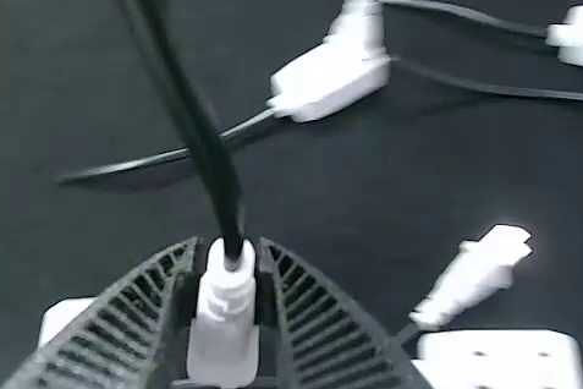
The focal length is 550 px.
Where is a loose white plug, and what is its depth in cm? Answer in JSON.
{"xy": [479, 262], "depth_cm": 22.5}
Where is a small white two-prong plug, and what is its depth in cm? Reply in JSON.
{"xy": [220, 316], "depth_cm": 12.0}
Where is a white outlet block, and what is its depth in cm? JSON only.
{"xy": [502, 373], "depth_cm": 19.4}
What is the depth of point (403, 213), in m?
0.250
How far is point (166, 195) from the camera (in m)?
0.279
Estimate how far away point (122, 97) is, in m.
0.321
